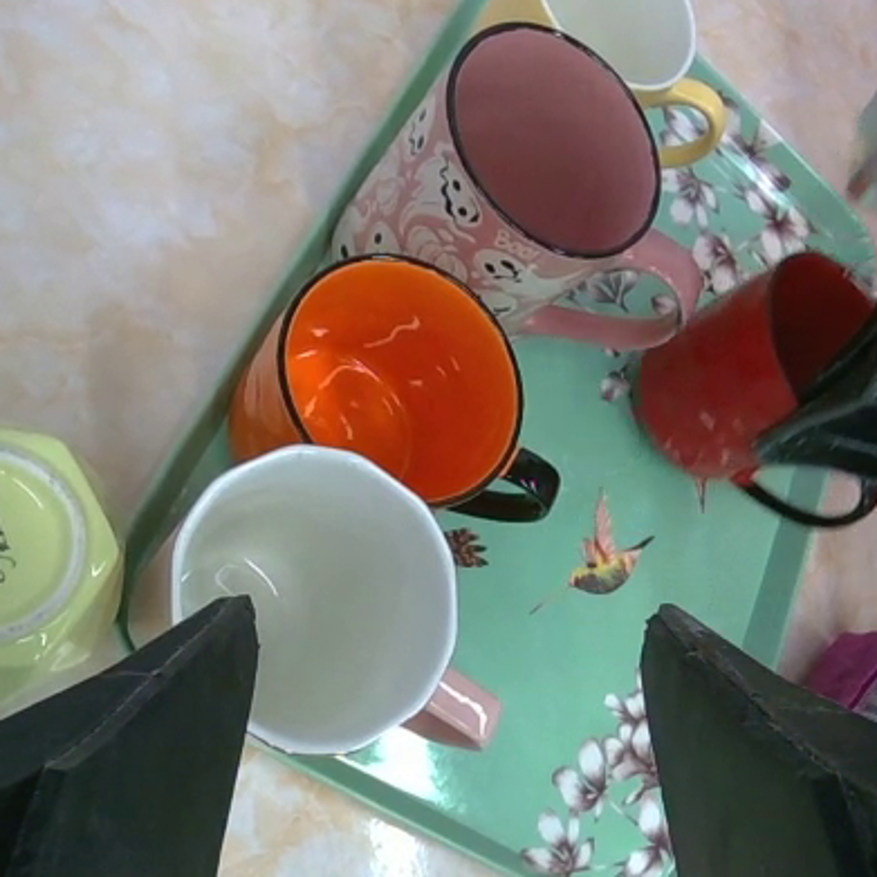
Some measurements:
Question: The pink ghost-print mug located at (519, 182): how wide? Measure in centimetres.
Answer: 11 centimetres

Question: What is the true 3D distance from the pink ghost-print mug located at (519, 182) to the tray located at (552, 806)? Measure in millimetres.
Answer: 260 millimetres

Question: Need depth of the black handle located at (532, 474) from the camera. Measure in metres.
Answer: 0.32 metres

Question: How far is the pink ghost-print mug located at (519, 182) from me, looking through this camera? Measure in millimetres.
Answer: 296 millimetres

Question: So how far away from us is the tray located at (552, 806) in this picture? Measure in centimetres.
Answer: 39 centimetres

